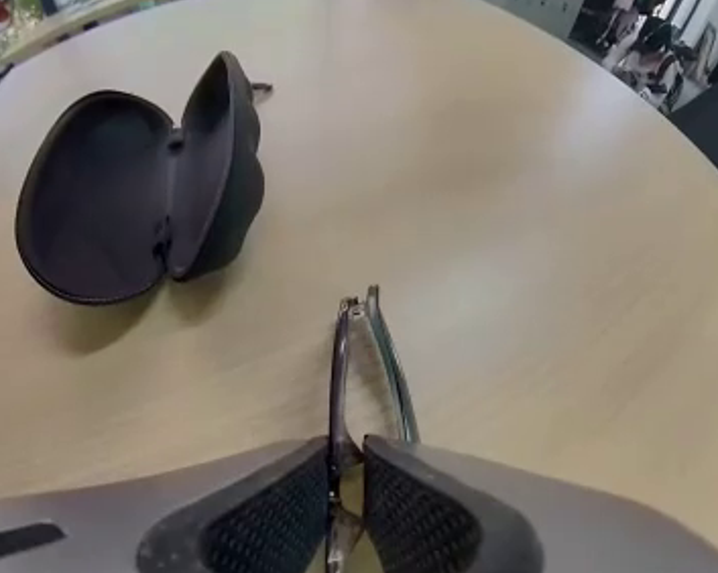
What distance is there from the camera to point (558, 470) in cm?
11.3

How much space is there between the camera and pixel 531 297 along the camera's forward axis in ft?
0.503

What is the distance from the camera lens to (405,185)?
18.5cm

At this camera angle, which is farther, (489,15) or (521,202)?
(489,15)

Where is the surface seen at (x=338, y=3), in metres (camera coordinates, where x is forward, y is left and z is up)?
(0.394, 0.029, 0.460)

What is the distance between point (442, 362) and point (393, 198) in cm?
10.0

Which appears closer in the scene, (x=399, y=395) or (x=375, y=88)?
(x=399, y=395)

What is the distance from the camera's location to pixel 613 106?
298 mm

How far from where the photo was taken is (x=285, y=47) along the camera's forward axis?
0.286m

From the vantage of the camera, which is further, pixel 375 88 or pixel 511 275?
pixel 375 88

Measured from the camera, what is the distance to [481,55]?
0.313 m

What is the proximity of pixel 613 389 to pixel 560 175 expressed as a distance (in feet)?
0.523

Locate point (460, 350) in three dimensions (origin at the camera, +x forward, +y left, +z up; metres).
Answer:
(0.137, -0.047, -0.030)

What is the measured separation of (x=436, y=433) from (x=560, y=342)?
8.0 centimetres

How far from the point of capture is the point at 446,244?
6.53 inches

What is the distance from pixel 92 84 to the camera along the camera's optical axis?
0.258 m

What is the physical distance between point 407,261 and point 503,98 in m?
0.230
